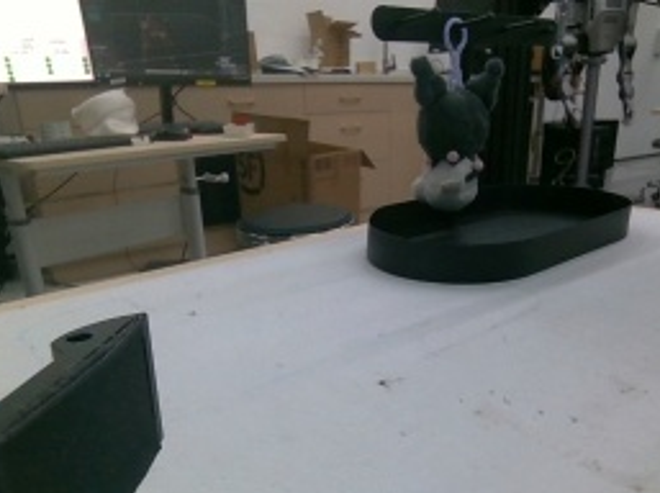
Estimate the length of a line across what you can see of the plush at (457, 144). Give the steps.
Actual size ≈ 10.6 cm
Edge pixels: (457, 83), (457, 209)
Size in pixels = 209 - 83 = 126 px
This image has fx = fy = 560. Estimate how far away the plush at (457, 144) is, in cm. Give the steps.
Depth = focal length * actual size / size in pixels = 560 * 10.6 / 126 = 47.1 cm
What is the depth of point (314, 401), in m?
0.258
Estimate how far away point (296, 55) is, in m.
3.036
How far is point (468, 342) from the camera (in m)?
0.316
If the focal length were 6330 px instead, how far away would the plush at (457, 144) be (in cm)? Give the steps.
Depth = focal length * actual size / size in pixels = 6330 * 10.6 / 126 = 532.5 cm
